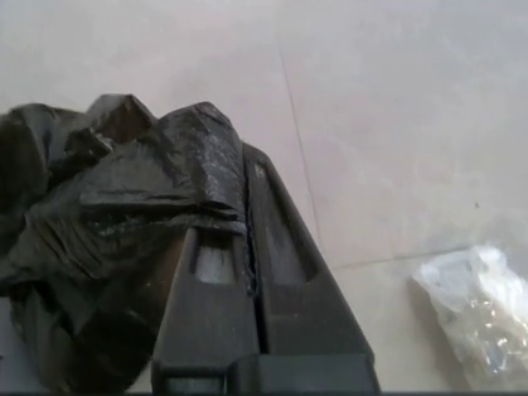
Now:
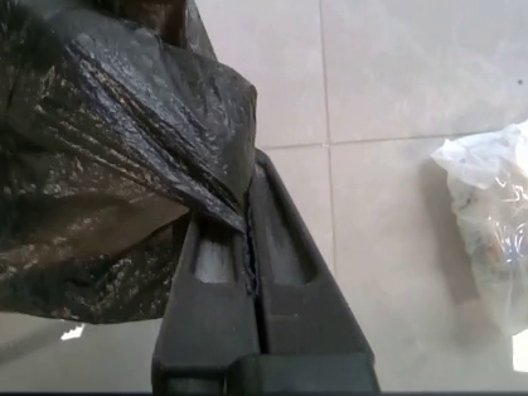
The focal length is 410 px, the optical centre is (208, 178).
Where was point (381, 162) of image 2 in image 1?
[371, 281]
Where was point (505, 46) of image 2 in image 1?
[460, 176]
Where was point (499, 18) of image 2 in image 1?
[451, 154]
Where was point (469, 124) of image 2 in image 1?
[441, 243]
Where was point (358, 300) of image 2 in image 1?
out of view
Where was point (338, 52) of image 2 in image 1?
[322, 190]
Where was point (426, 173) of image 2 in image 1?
[412, 289]
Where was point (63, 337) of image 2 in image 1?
out of view
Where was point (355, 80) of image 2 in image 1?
[340, 212]
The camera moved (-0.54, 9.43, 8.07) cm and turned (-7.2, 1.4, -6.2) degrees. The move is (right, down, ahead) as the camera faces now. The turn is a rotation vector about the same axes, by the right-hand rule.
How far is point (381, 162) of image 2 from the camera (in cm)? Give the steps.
In image 1: (371, 281)
Lens distortion: small
Corrected for the turn = (371, 281) rotated by (7.2, -1.4, 6.2) degrees = (347, 243)
Shift in y = 243 - 162 = 81 px
Pixels from centre = 243 - 178 = 65 px
Depth = (focal length × move down - pixels from centre × move ahead) / shift = (410 × 9.43 - 65 × 8.07) / 81 = (3866.3 - 524.55) / 81 = 3341.75 / 81 = 41.3 cm
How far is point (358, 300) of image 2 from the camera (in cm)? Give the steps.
In image 1: out of view, so can't triangulate
Depth by eye ≈ 41.7 cm
